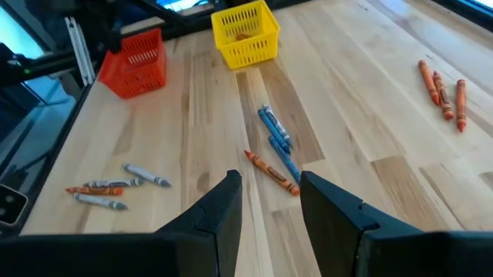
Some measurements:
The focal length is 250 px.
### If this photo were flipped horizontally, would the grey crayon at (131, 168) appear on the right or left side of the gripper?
right

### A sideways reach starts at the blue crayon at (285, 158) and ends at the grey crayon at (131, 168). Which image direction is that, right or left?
left

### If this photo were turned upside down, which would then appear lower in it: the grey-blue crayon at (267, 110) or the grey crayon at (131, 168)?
the grey-blue crayon

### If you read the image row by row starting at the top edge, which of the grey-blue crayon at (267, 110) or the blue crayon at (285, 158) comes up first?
the grey-blue crayon

